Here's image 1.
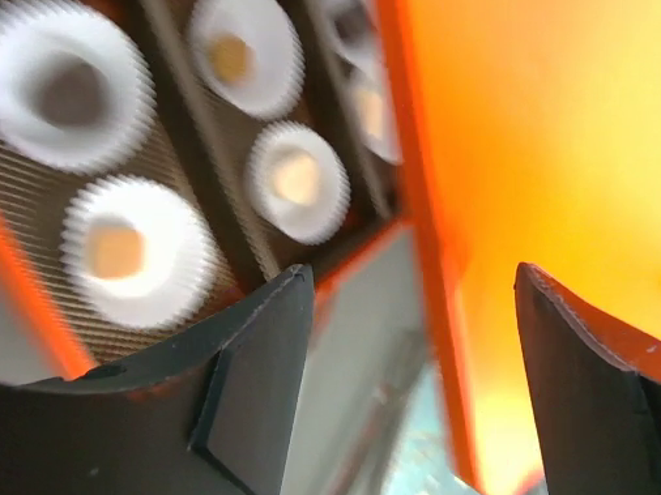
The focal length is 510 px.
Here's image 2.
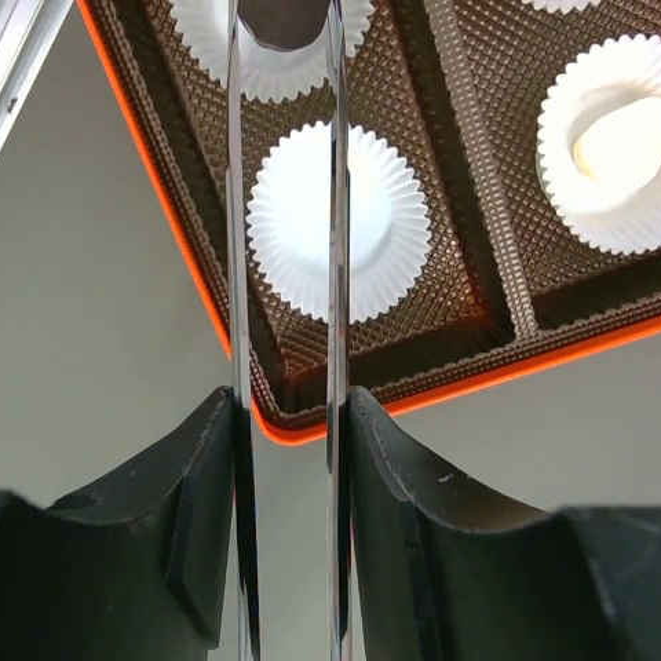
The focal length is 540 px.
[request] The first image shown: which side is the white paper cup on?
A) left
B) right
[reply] A
